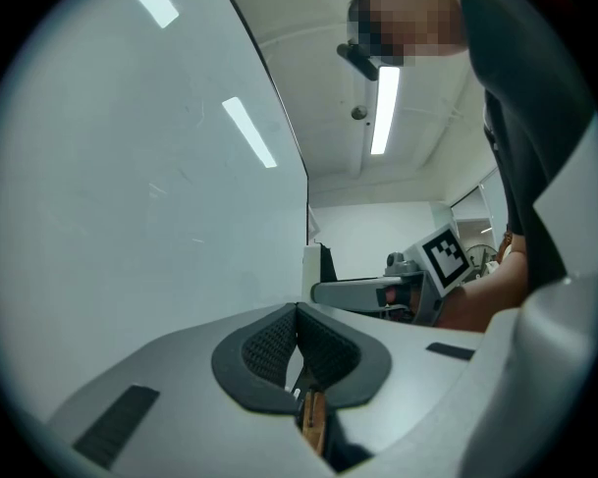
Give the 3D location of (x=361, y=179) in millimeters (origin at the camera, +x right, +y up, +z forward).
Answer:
(1518, 1443, 3273)

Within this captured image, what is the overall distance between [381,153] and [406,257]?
8.484 ft

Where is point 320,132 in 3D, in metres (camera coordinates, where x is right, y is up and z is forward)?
(0.396, 1.920, 2.324)

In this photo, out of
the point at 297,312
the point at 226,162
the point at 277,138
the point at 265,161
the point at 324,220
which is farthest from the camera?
the point at 324,220

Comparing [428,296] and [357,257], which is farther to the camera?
[357,257]

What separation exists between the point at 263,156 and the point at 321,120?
2.57 m

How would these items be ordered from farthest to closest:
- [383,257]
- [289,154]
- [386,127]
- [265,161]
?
1. [383,257]
2. [386,127]
3. [289,154]
4. [265,161]

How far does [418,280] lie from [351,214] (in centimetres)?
318.7

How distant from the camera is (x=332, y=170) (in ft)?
10.99

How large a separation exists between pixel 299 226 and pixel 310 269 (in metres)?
0.42

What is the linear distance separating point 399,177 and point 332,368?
4.01m

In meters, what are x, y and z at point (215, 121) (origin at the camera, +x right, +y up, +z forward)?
(-0.113, 0.160, 0.152)

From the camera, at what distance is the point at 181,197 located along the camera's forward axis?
0.393 ft

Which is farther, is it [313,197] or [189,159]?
[313,197]

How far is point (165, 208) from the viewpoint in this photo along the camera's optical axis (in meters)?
0.10

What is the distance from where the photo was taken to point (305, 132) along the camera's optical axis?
2.33 m

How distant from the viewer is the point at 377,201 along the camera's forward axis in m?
2.99

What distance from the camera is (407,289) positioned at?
0.14 metres

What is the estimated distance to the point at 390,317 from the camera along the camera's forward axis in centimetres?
15.2

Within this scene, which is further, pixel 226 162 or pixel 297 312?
pixel 226 162

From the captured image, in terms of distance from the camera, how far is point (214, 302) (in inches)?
6.15

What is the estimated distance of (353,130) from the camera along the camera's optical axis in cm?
219.3

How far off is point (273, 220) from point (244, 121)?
0.22 meters
